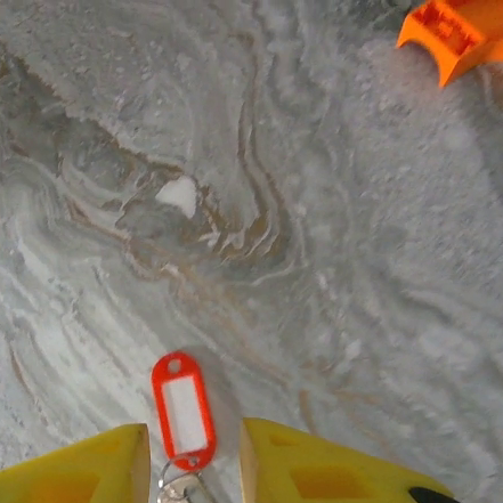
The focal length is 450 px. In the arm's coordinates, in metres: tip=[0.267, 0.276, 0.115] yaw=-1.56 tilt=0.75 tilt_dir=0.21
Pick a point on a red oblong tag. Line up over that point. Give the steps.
Red oblong tag: at (179, 390)
Going straight down, the gripper lands at: (237, 425)
Error right in the image: about -0.025 m
Error up in the image: about 0.014 m
Image right, in the arm's axes = (cos(yaw), sin(yaw)) = (cos(-1.56), sin(-1.56)) = (0.011, -1.000)
Image up, in the arm's axes = (-sin(yaw), cos(yaw)) = (1.000, 0.011)
Move = error right * image right + error up * image up = -0.025 * (0.011, -1.000) + 0.014 * (1.000, 0.011) = (0.014, 0.025) m
Goal = tip + move = (0.267, 0.276) + (0.014, 0.025) = (0.281, 0.301) m
Length of the move = sqrt(0.014^2 + 0.025^2) = 0.029 m
Lined up to begin with (within 0.02 m)? 0.029 >= 0.02, so no
